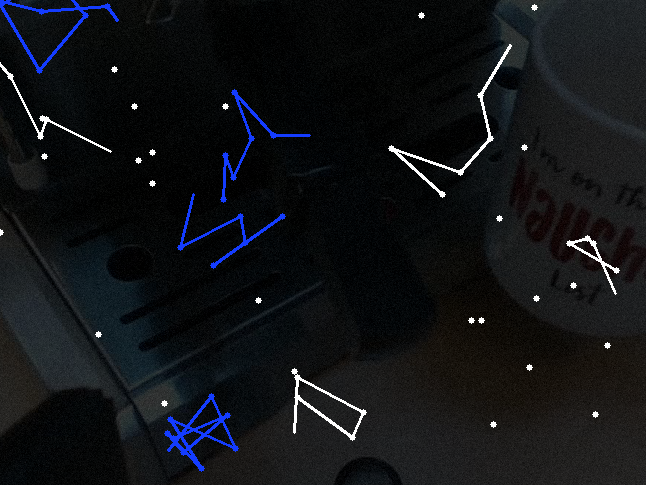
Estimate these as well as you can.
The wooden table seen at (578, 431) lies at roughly 16 inches from the camera.
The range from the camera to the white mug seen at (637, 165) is 11 inches.
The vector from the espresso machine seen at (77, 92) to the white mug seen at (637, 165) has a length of 9 inches.
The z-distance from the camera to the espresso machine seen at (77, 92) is 14 inches.
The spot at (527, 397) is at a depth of 16 inches.
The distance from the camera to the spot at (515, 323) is 17 inches.
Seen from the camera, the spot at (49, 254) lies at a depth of 15 inches.
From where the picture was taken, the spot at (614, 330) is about 14 inches away.
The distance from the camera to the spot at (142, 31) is 14 inches.
